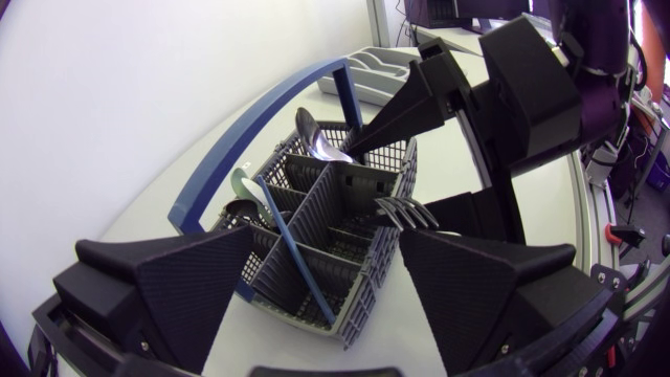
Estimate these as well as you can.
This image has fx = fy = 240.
The distance separating the point at (338, 253) and the basket at (345, 199) is roughly 65 millimeters.
Looking through the camera, the basket at (345, 199) is about 270 millimeters away.
The estimated depth of the thin blue rod at (294, 251) from the camera is 189 millimeters.
